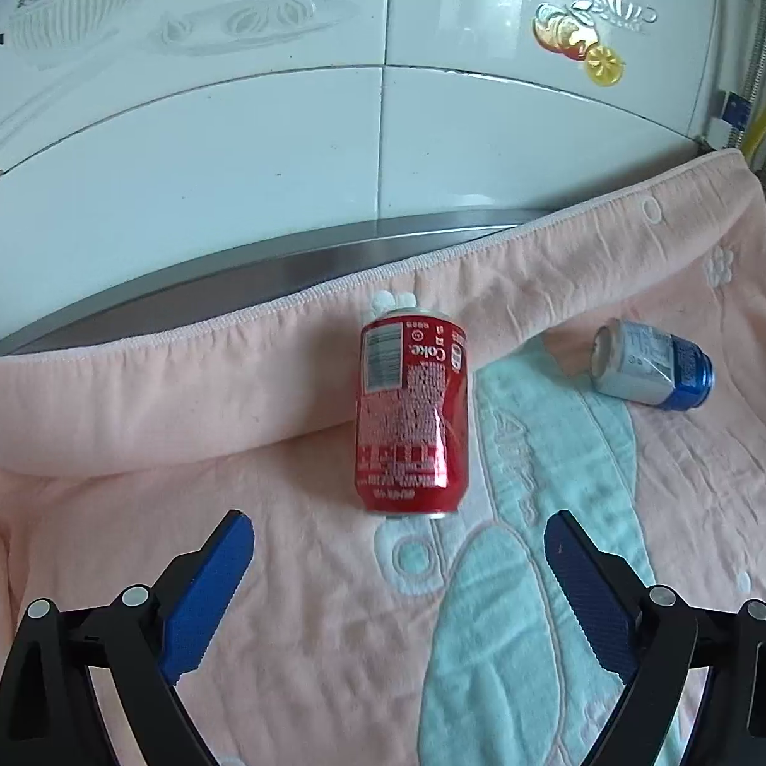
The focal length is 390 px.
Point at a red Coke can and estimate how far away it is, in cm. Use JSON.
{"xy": [412, 414], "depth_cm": 19.5}
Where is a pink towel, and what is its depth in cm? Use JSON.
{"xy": [144, 505], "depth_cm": 21.9}
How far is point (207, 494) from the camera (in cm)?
23.1
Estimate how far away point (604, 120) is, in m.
0.22
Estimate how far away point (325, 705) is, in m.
0.16
